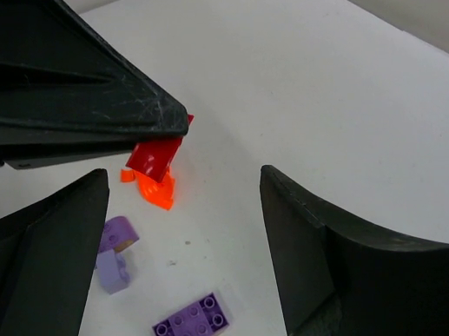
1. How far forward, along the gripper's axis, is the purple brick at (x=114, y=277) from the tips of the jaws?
about 2.1 centimeters
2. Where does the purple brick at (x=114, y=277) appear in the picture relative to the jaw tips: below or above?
below
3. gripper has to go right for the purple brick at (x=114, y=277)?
no
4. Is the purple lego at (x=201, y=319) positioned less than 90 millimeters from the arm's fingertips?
no
